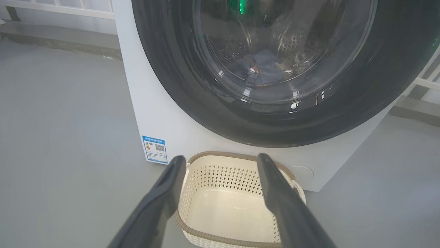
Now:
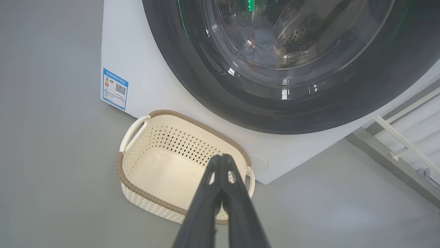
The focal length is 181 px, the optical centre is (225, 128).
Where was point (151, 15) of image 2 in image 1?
[165, 85]
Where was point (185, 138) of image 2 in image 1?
[224, 171]
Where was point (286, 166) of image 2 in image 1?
[332, 168]
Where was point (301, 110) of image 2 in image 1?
[322, 114]
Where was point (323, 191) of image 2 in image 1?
[385, 179]
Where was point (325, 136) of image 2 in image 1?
[359, 128]
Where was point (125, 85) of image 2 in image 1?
[162, 143]
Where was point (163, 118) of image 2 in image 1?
[200, 160]
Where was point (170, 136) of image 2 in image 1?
[211, 174]
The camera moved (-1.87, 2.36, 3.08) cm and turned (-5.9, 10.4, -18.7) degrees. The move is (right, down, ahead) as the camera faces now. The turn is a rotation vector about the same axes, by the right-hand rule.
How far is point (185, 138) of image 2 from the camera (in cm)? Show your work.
Match in image 1: (224, 171)
Lens distortion: small
Without the rotation = (224, 171) rotated by (5.9, -10.4, 18.7) degrees = (181, 145)
Shift in y = 145 - 138 = 7 px, too small to triangulate
Depth by eye ≈ 51.6 cm
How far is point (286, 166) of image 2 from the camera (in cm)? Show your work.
Match in image 1: (332, 168)
Lens distortion: small
Without the rotation = (332, 168) rotated by (5.9, -10.4, 18.7) degrees = (277, 171)
Shift in x = 277 - 286 = -9 px, too small to triangulate
Depth by eye ≈ 54.7 cm
